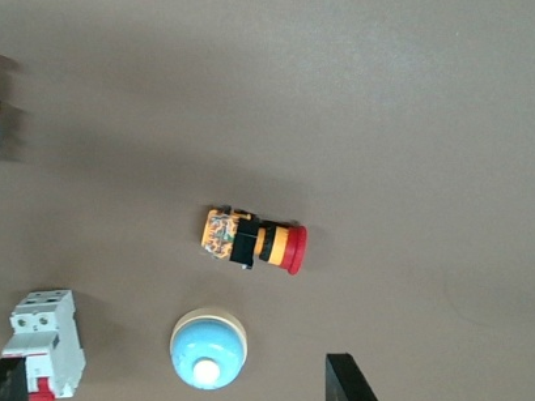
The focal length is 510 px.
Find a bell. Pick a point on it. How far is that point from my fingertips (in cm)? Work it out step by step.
Where the fingertips would meet: at (176, 363), depth ~ 16.4 cm
Bell: at (208, 349), depth ~ 39.6 cm
Ahead = object depth - fingertip depth = 39.6 - 16.4 = 23.2 cm
Right of the fingertips ~ 1.0 cm
Down from the fingertips ~ 7.3 cm
Distance = sqrt(ahead**2 + right**2 + down**2) = sqrt(23.2**2 + 1.0**2 + 7.3**2) = 24.3 cm
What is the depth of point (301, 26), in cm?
36.6
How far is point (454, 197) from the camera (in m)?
0.390
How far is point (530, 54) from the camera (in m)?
0.362
